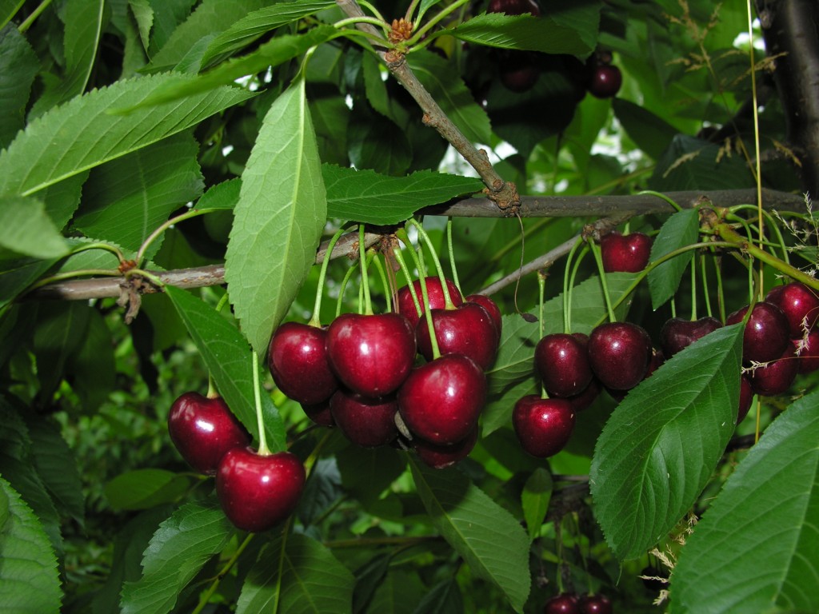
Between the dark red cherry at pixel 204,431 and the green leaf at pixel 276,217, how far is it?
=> roughly 2.7 in
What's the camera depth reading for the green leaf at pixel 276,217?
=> roughly 11.4 in
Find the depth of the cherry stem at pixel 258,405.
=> roughly 11.7 in
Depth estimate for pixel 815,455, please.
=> roughly 11.0 in
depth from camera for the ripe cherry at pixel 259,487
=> roughly 11.6 in
